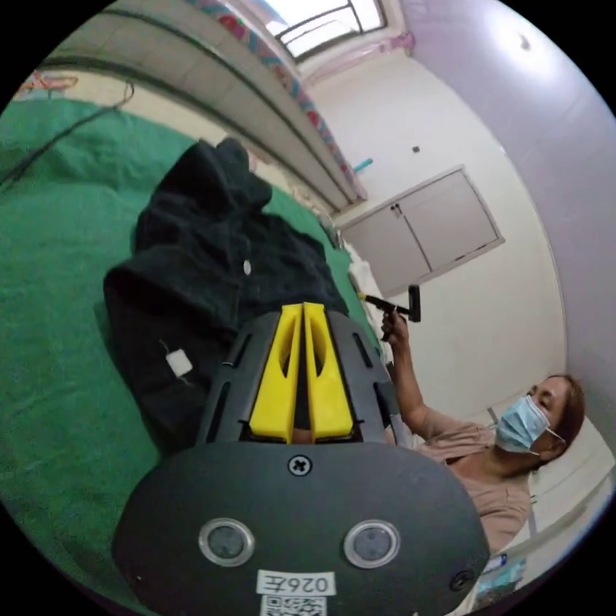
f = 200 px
### Which is closest to the camera between pixel column 179, row 316 and pixel column 471, row 227?
Pixel column 179, row 316

### Which sits in front relative to the camera, pixel column 128, row 362 or pixel column 313, row 149?
Pixel column 128, row 362

### what is distance of pixel column 351, row 156 to the camera
228 centimetres

### Looking at this photo, what's the depth of pixel column 436, row 351?
213 centimetres

### Does pixel column 383, row 195 sit beyond the 430 centimetres mark from the camera?
No

### I'm wondering how far pixel column 471, row 227 is from pixel column 128, row 362.
291 centimetres

